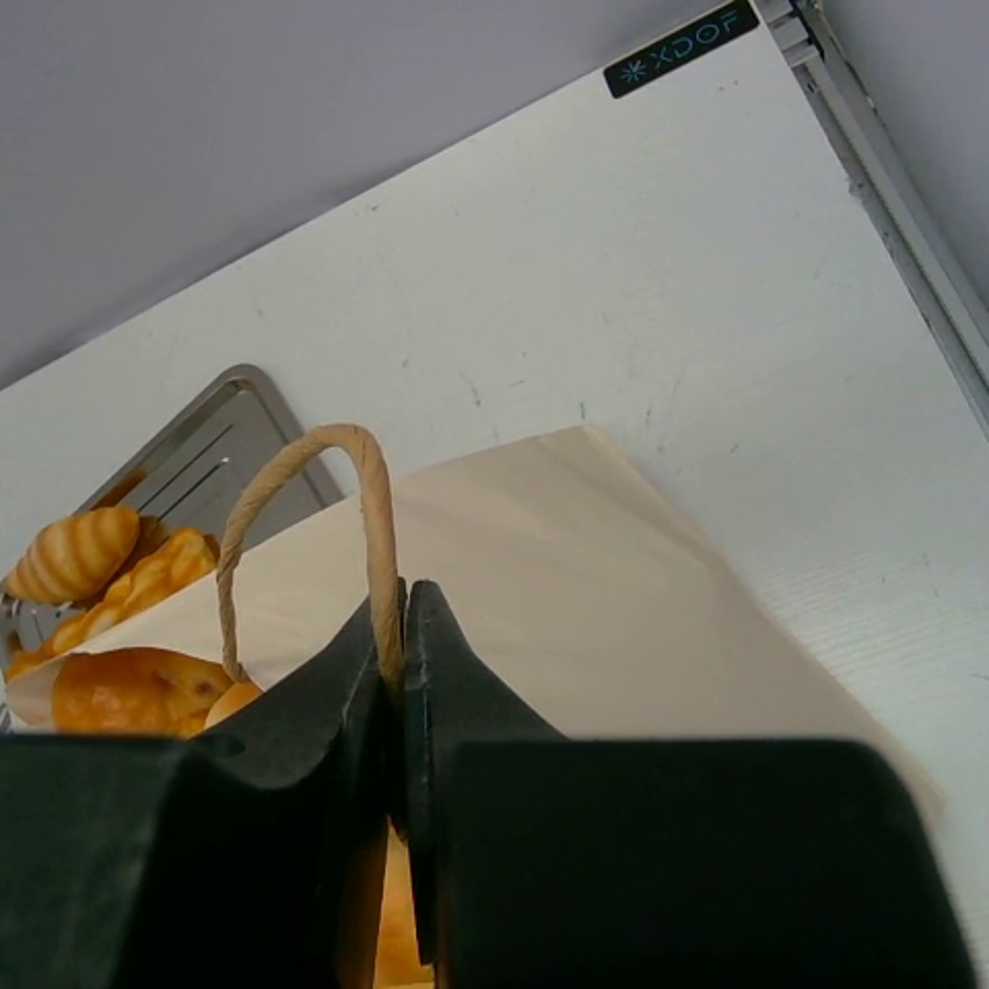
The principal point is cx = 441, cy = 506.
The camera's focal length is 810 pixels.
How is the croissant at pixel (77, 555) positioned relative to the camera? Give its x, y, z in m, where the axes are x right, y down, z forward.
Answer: (-0.299, 0.040, 0.660)
